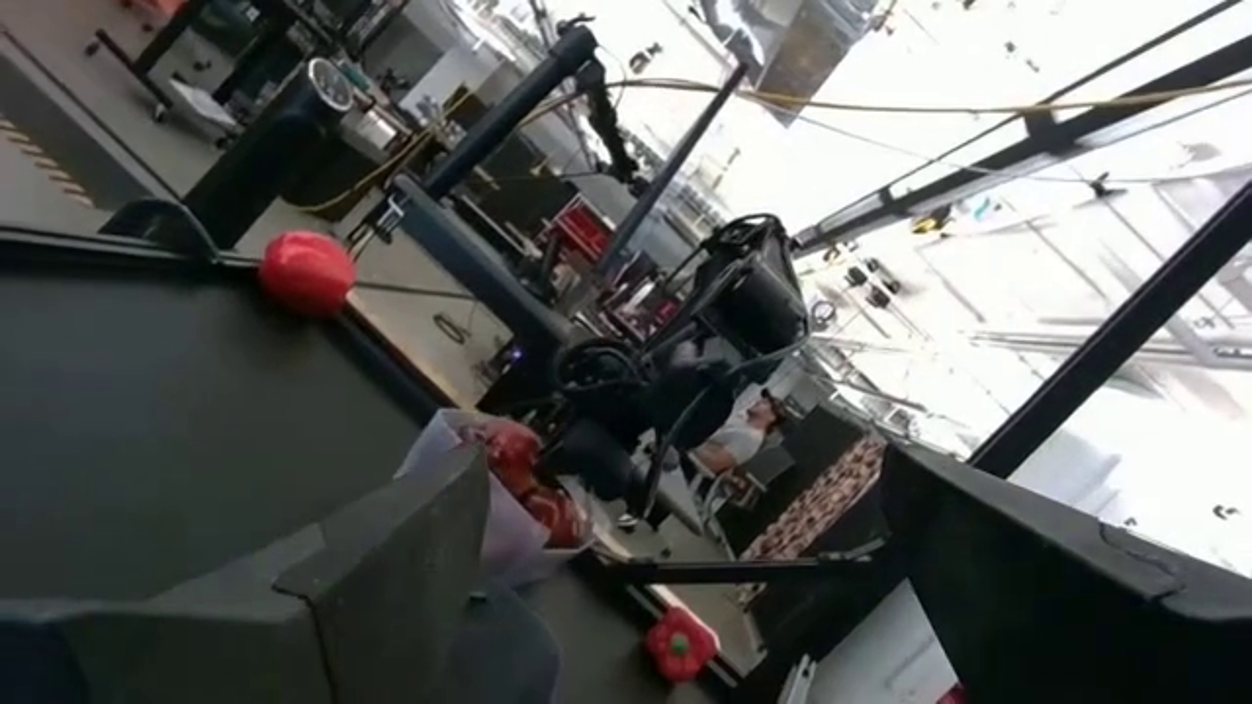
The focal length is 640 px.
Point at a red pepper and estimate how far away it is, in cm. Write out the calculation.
Pixel: (679, 644)
Edges: (655, 624), (703, 668)
Size in the image = √((703 - 655)² + (668 - 624)²) = 65 px
Real size ≈ 6.5 cm
Depth = focal length · real size / size in the image = 640 · 6.5 / 65 = 64.0 cm
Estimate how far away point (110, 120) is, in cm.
261.4
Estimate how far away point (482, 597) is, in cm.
37.3
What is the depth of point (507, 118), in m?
1.03
